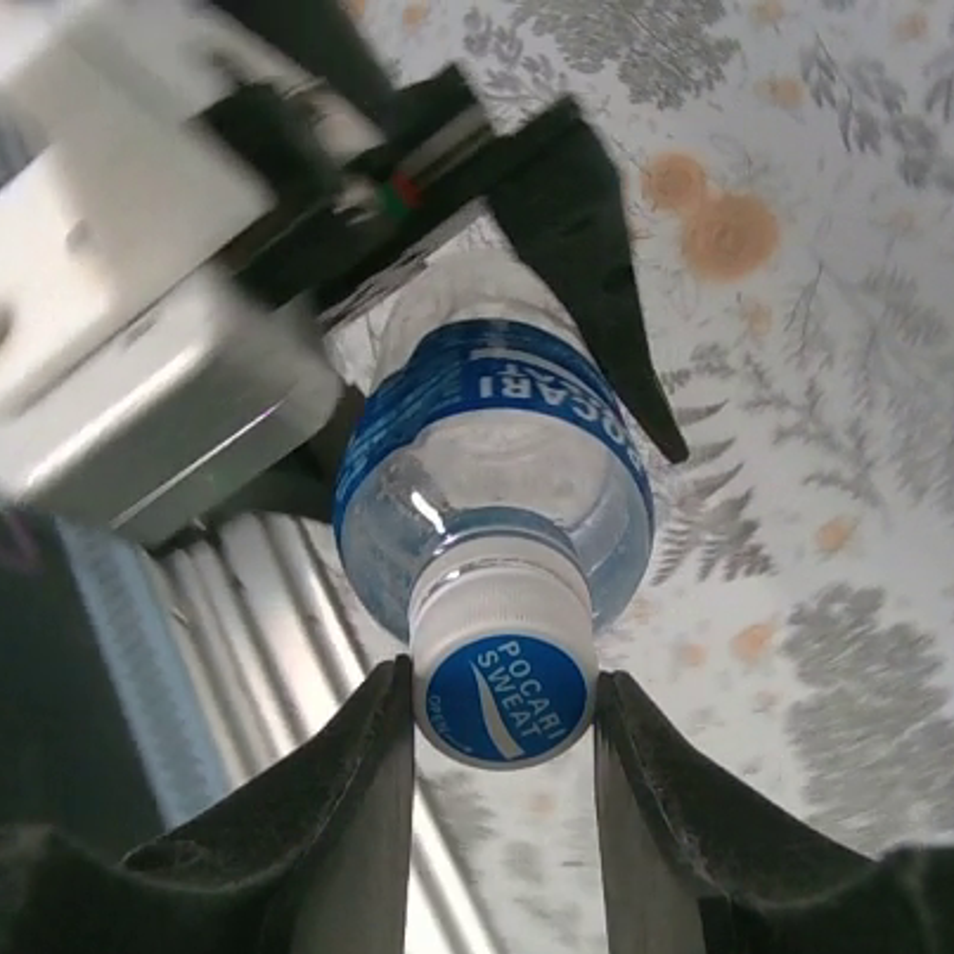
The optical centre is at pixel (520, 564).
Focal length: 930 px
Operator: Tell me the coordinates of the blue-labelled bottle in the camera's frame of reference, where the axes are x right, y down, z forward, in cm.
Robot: (-0.5, -0.8, 15.9)
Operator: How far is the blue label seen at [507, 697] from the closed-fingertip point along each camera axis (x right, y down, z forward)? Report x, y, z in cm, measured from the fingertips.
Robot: (0.0, 0.1, -1.1)
